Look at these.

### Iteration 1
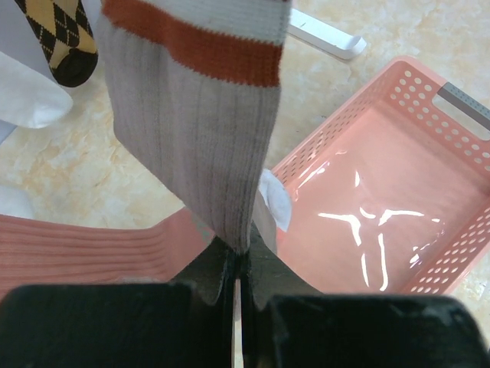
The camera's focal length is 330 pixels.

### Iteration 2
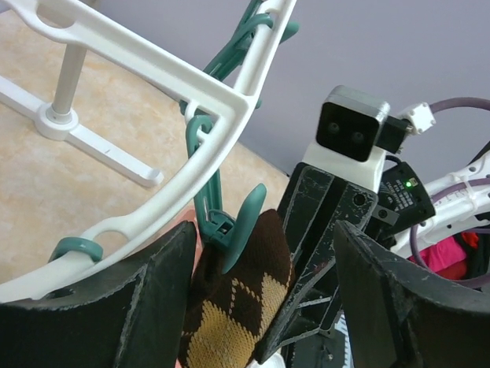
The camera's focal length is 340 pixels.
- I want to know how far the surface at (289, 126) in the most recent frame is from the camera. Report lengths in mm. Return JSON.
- {"estimate_mm": 821}
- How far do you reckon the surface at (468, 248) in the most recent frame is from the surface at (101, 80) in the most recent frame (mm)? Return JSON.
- {"estimate_mm": 945}
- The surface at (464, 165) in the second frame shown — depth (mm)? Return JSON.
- {"estimate_mm": 758}
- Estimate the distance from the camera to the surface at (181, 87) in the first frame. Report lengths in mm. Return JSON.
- {"estimate_mm": 86}
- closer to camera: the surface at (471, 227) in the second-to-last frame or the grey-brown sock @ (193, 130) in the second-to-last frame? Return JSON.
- {"estimate": "grey-brown sock @ (193, 130) in the second-to-last frame"}
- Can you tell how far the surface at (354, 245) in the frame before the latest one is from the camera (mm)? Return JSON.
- {"estimate_mm": 416}
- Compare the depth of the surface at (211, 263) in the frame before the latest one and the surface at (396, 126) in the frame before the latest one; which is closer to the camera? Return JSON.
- {"estimate": "surface at (211, 263) in the frame before the latest one"}
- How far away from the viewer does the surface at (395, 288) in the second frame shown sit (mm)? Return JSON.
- {"estimate_mm": 77}
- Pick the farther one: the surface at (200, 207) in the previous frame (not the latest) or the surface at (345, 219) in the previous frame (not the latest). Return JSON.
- {"estimate": "surface at (345, 219) in the previous frame (not the latest)"}
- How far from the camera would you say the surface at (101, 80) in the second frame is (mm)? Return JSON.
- {"estimate_mm": 678}
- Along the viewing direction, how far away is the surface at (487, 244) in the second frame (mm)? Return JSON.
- {"estimate_mm": 854}
